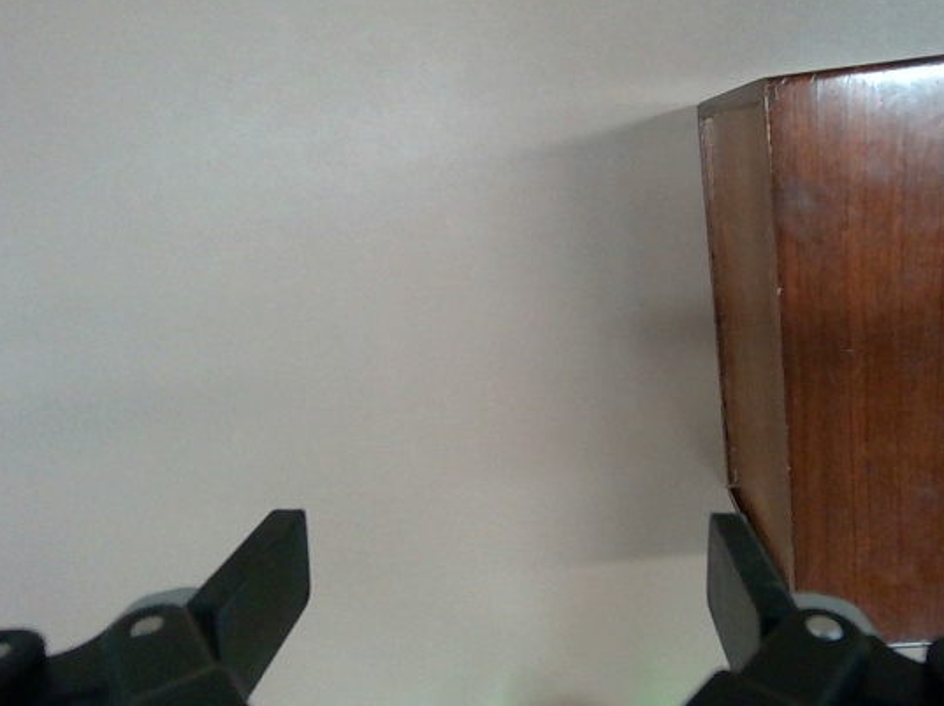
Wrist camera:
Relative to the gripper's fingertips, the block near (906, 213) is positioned 20.0 cm to the right, 8.7 cm up and 20.7 cm forward.
